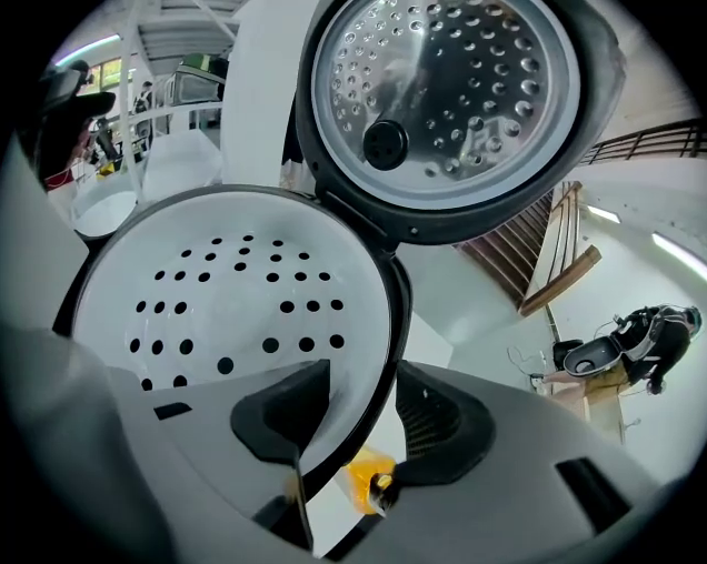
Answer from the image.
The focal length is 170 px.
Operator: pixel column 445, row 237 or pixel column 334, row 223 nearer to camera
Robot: pixel column 445, row 237
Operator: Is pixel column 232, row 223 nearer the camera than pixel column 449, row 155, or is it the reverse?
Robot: pixel column 449, row 155
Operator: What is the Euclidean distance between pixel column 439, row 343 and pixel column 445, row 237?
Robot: about 31.9 cm
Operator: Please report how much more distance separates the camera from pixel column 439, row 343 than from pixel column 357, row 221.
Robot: about 17.6 cm
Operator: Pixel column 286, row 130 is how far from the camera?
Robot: about 58.7 cm
